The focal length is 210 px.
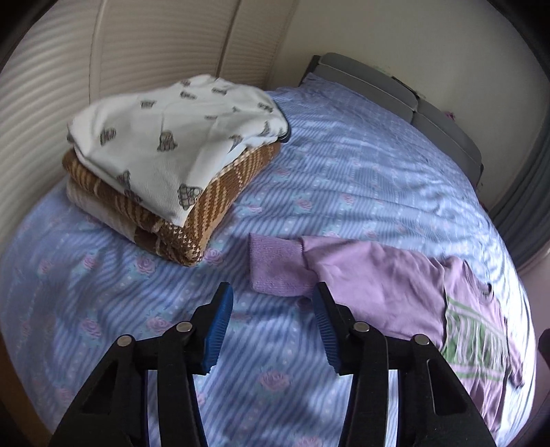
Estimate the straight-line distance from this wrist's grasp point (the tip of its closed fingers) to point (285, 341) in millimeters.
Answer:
55

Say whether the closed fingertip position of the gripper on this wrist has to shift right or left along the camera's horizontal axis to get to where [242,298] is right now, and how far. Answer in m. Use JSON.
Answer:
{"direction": "left", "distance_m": 0.025}

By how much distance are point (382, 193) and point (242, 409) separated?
0.387 metres

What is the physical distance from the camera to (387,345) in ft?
0.201

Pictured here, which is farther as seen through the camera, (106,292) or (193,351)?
(106,292)

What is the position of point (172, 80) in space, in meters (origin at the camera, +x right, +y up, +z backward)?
(-0.522, 0.802, -0.796)

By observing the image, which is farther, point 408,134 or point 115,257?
point 408,134

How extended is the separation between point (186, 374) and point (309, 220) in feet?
0.711

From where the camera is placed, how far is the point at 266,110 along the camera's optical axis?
9.71 inches

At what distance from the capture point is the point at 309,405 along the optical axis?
12.0cm

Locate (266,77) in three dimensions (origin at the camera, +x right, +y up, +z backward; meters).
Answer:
(-0.057, 1.565, -1.691)

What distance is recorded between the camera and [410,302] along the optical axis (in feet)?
0.660

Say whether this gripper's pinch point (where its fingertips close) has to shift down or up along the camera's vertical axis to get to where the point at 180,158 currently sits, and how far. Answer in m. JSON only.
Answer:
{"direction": "up", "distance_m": 0.091}

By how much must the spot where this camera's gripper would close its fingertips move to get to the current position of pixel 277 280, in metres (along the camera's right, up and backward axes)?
(0.005, -0.004, -0.043)

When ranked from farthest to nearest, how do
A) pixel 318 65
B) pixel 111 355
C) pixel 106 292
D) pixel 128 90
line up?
1. pixel 318 65
2. pixel 128 90
3. pixel 106 292
4. pixel 111 355

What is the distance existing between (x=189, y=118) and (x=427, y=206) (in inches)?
19.44

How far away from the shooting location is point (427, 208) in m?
0.385

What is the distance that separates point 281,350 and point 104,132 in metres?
0.252

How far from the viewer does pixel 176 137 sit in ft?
0.491

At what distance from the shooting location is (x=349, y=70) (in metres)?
1.251

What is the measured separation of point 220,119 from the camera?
0.174m

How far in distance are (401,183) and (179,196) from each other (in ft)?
1.556

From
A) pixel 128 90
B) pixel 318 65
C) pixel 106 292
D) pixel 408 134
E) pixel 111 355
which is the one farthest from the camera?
pixel 318 65

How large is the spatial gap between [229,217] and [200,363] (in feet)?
0.581

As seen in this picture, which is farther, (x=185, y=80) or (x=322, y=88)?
(x=322, y=88)

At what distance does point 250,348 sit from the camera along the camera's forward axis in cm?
14.3

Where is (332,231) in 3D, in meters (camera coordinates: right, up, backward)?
(0.072, 0.003, -0.245)
